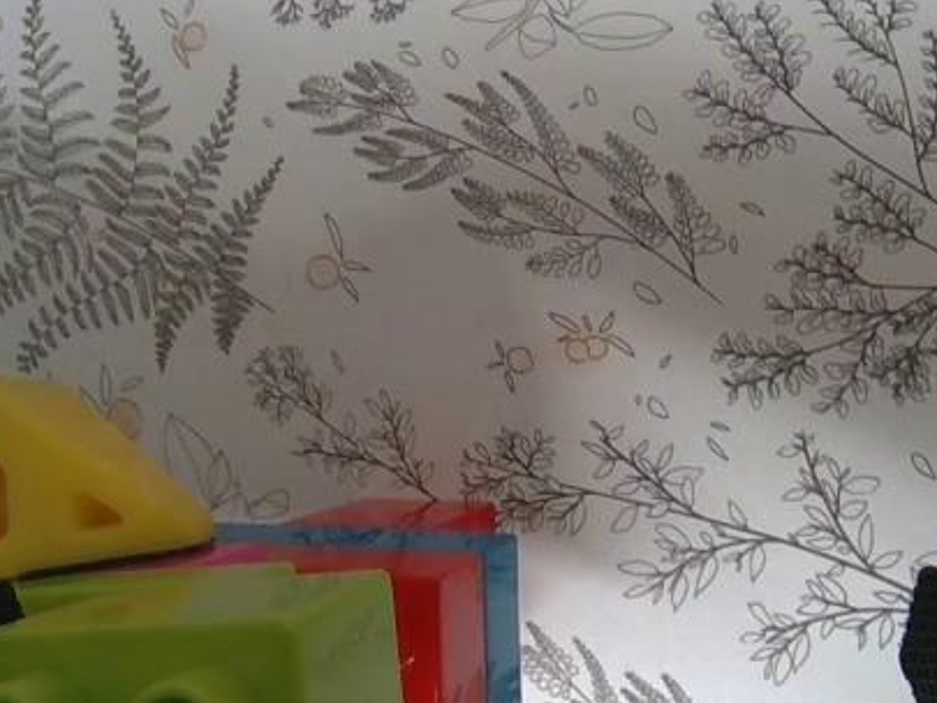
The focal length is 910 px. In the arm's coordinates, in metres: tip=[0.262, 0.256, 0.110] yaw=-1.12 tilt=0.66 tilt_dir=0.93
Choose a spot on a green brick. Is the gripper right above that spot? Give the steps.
Green brick: pixel (186, 701)
Where the gripper would land: (625, 503)
Offset right in the picture ≈ -0.016 m
Offset up in the picture ≈ -0.002 m
Picture right, in the arm's axes = (cos(yaw), sin(yaw)) = (cos(-1.12), sin(-1.12)) = (0.436, -0.900)
Picture up, in the arm's axes = (-sin(yaw), cos(yaw)) = (0.900, 0.436)
Move = offset right * picture right + offset up * picture up = -0.016 * (0.436, -0.900) + (-0.002) * (0.900, 0.436) = (-0.009, 0.014) m
Target = tip + move = (0.262, 0.256) + (-0.009, 0.014) = (0.253, 0.270) m
Distance to move = sqrt((-0.009)^2 + 0.014^2) = 0.017 m
Lined up (within 0.02 m)? 0.017 < 0.02, so yes
